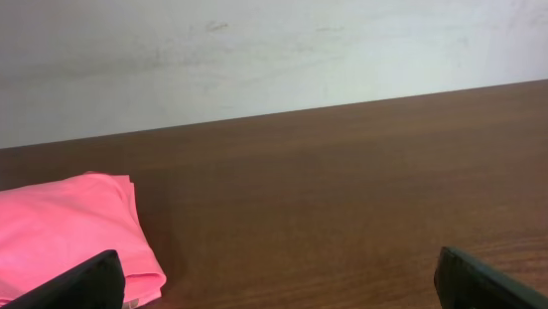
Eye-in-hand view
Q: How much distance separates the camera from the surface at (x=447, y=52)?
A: about 59.9 centimeters
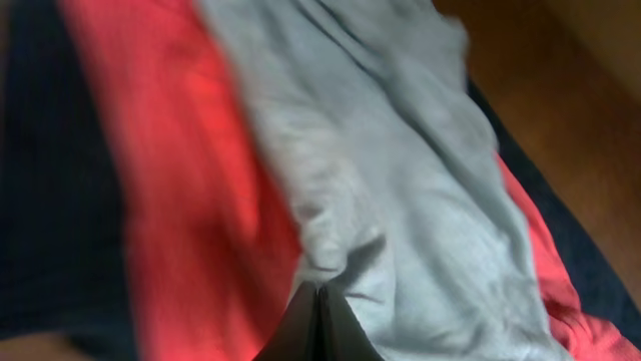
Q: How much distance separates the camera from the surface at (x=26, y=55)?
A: about 19.6 centimeters
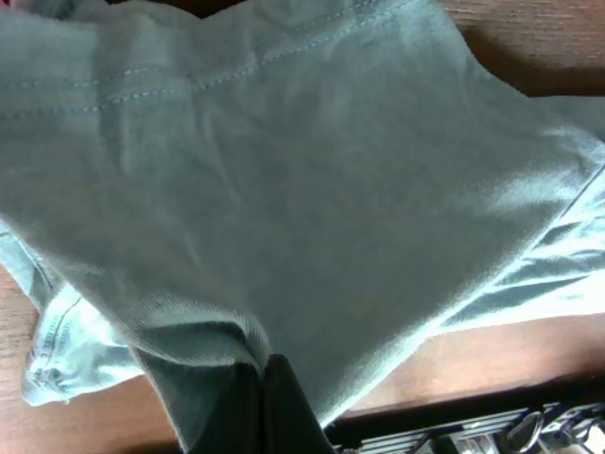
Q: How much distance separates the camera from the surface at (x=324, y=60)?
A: about 16.1 centimeters
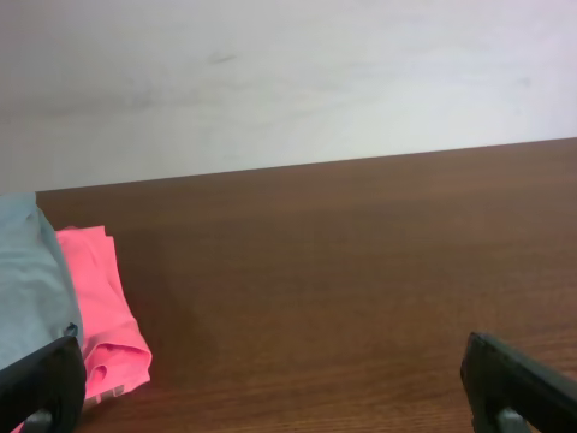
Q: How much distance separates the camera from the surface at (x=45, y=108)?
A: about 55.7 centimeters
